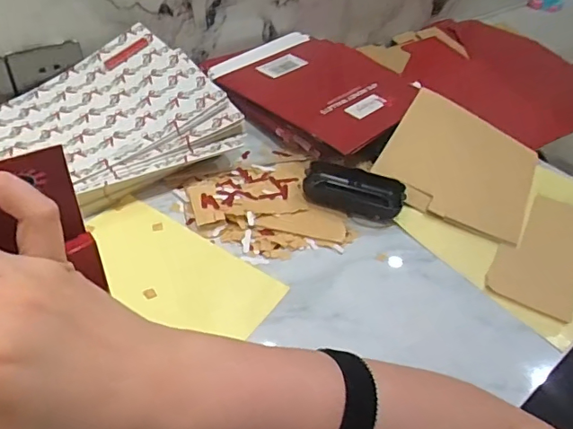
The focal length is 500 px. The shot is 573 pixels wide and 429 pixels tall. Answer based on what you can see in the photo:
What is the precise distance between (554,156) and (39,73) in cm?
116.0

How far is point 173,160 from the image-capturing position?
0.544 metres

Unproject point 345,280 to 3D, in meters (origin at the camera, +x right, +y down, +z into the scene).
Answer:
(0.058, 0.065, 0.496)

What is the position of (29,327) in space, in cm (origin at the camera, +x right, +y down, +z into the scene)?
(-9.6, 4.2, 19.0)

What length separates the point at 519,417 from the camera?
12.58 inches

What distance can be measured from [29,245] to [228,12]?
0.599 m

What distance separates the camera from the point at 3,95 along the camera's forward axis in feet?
1.924

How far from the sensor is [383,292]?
488 mm

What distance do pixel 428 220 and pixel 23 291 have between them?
1.486ft

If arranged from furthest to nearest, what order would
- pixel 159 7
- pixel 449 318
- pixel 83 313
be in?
pixel 159 7
pixel 449 318
pixel 83 313

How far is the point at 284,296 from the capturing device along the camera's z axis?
47.5 centimetres

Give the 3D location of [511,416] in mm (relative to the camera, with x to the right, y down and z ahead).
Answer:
(141, 127, 315)

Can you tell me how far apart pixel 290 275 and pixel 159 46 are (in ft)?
1.107

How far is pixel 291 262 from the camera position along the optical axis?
1.650 ft

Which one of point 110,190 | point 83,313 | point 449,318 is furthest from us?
point 110,190

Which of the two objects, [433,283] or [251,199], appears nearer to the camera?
[433,283]

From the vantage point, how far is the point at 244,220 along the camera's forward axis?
528mm

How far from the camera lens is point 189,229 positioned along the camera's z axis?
1.716 ft

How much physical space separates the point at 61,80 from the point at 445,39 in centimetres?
81.0

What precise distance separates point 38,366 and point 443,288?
0.391 metres

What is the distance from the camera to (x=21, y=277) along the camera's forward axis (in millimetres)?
202

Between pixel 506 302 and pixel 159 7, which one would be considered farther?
pixel 159 7

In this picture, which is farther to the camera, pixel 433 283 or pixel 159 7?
pixel 159 7
